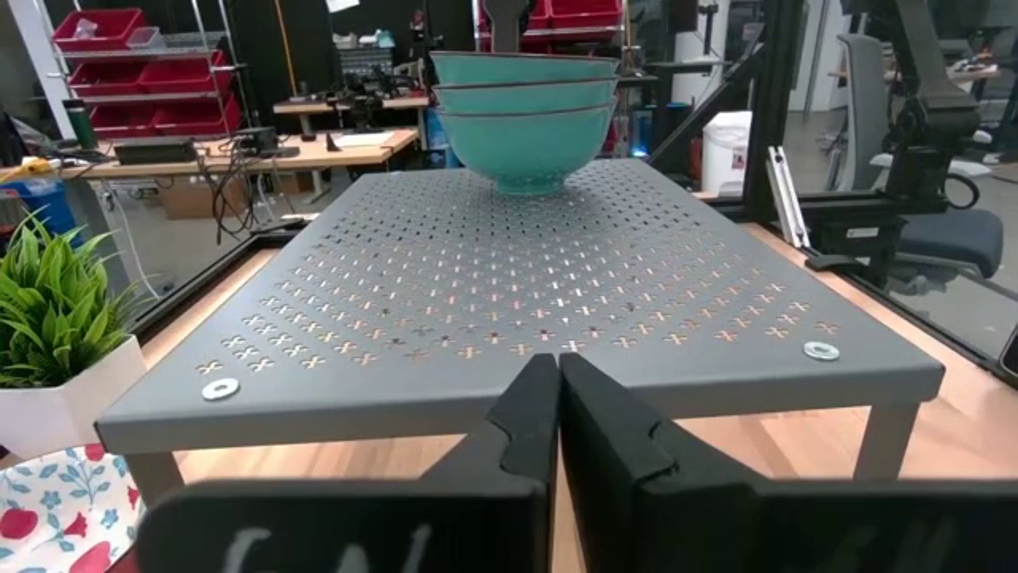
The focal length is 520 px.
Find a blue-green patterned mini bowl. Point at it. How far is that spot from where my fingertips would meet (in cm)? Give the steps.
Where the fingertips would meet: at (561, 382), depth ≈ 11.0 cm
Blue-green patterned mini bowl: at (465, 69), depth ≈ 28.7 cm
Ahead = object depth − fingertip depth = 28.7 − 11.0 = 17.7 cm
Right of the fingertips ≈ -3.7 cm
Down from the fingertips ≈ -14.4 cm
Total distance = √(ahead² + right² + down²) = √(17.7² + (-3.7)² + (-14.4)²) = 23.1 cm
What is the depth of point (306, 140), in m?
2.363
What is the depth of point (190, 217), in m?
3.676
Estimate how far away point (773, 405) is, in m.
0.143
